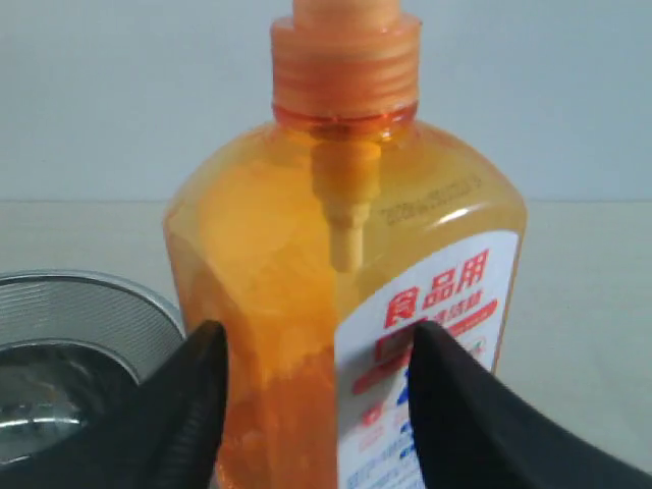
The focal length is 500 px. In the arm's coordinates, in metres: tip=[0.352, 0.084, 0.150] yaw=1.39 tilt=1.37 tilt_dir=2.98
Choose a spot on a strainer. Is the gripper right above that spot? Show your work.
Strainer: pixel (72, 306)
Going straight down, the gripper lands: below the image
Offset right in the image ≈ -0.147 m
Offset up in the image ≈ 0.137 m
Image right, in the arm's axes = (cos(yaw), sin(yaw)) = (cos(1.39), sin(1.39)) = (0.180, 0.984)
Image up, in the arm's axes = (-sin(yaw), cos(yaw)) = (-0.984, 0.180)
Move = offset right · image right + offset up · image up = -0.147 · (0.180, 0.984) + 0.137 · (-0.984, 0.180) = (-0.161, -0.120) m
Goal = tip + move = (0.352, 0.084) + (-0.161, -0.120) = (0.191, -0.036) m
Distance to move = √((-0.161)² + (-0.120)²) = 0.201 m
Lined up (within 0.02 m)? 0.201 ≥ 0.02, so no
